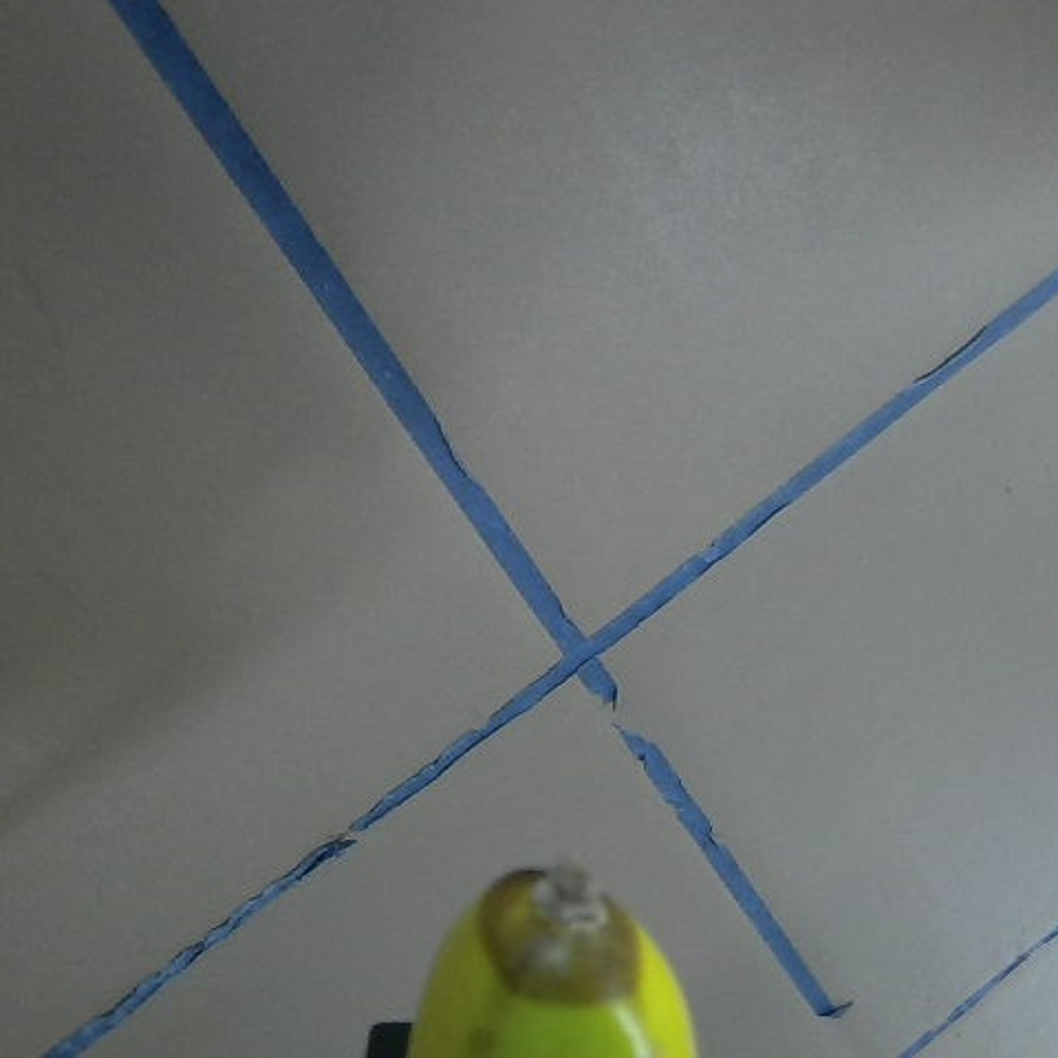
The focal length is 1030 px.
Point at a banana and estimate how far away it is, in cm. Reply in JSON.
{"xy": [545, 970], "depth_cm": 13.9}
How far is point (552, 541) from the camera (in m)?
0.352
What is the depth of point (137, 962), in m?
0.363
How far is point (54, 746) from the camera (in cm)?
31.7
